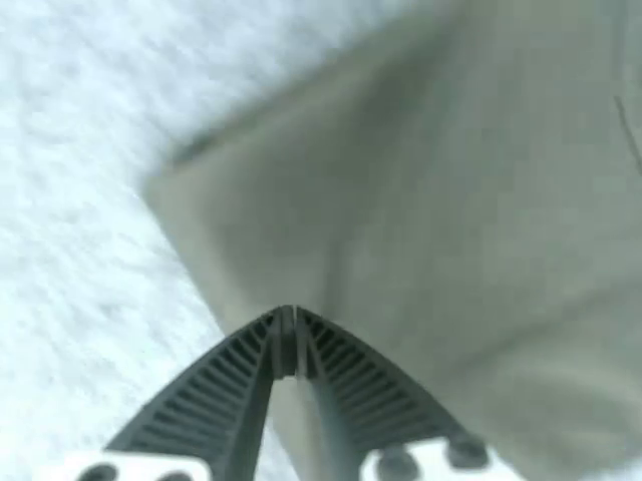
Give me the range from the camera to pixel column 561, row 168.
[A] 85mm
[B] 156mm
B

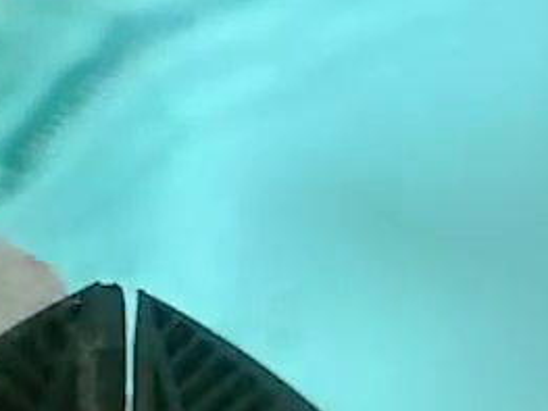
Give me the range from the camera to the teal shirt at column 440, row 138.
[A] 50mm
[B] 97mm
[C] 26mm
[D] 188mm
D

